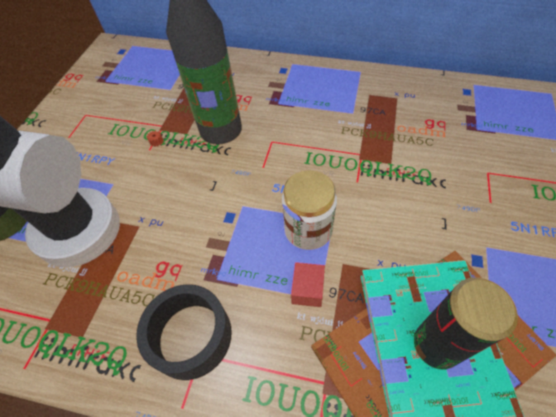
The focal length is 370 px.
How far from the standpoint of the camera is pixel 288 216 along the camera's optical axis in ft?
1.51

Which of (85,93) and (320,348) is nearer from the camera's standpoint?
(320,348)

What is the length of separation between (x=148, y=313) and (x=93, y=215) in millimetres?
183

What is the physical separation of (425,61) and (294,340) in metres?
0.61

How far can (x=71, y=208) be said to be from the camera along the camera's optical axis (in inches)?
18.96

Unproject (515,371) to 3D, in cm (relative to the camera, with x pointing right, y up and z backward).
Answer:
(26.8, -18.4, -40.2)

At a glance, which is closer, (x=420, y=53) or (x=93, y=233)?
(x=93, y=233)

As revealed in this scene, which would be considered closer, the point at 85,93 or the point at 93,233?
the point at 93,233

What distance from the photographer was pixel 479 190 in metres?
0.55

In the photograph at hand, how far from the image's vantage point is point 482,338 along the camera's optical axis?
11.14 inches

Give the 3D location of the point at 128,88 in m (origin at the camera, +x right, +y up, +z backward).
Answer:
(-0.290, 0.234, -0.733)

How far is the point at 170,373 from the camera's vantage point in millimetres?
394

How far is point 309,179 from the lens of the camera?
457mm

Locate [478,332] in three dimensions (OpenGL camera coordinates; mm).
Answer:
(159, -98, -283)

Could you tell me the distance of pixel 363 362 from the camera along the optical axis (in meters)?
0.42

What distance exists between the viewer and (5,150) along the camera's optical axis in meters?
0.38

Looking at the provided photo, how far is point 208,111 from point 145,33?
41.6 centimetres

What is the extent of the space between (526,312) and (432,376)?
0.17 m

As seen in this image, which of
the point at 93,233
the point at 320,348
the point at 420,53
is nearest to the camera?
the point at 320,348

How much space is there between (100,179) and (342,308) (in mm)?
432

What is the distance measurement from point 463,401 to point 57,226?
51.6 cm

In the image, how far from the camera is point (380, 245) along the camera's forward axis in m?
0.51

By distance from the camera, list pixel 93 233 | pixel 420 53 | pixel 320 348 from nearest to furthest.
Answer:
pixel 320 348, pixel 93 233, pixel 420 53
